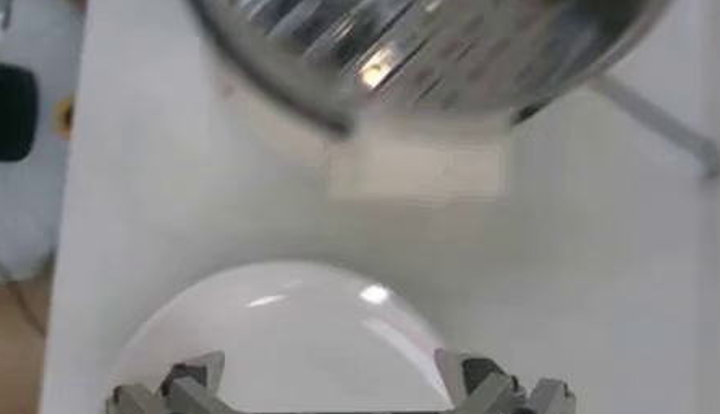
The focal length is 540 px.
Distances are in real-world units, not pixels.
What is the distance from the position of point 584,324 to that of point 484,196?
5.61 inches

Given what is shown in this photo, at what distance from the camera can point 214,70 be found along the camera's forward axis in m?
0.462

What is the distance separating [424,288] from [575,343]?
0.142 m

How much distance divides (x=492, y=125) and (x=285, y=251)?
229 millimetres

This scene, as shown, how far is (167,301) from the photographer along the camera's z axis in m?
0.430

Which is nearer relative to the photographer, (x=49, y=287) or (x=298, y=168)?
(x=298, y=168)

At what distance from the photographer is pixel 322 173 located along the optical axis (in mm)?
466

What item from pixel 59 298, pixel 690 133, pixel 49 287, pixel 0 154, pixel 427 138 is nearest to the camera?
pixel 427 138

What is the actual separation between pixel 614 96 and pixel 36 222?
2.933 feet

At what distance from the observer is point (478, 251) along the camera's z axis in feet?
1.572

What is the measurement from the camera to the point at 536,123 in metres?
0.503

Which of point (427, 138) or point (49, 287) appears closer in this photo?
point (427, 138)

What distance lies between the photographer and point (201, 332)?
41.6cm

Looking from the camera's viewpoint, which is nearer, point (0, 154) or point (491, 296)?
point (491, 296)

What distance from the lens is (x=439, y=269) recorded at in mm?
472

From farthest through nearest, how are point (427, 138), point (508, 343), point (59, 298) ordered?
point (508, 343) → point (59, 298) → point (427, 138)

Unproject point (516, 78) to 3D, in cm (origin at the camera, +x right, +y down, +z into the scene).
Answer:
(9.6, -7.9, 34.9)

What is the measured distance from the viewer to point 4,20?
36.88 inches

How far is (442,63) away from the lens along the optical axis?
1.122ft

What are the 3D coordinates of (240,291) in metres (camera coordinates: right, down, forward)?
(-0.097, 0.068, 0.422)

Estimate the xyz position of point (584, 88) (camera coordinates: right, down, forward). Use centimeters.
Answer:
(20.3, -10.7, 51.6)

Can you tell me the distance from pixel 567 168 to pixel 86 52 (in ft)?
1.422

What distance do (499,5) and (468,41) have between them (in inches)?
1.24
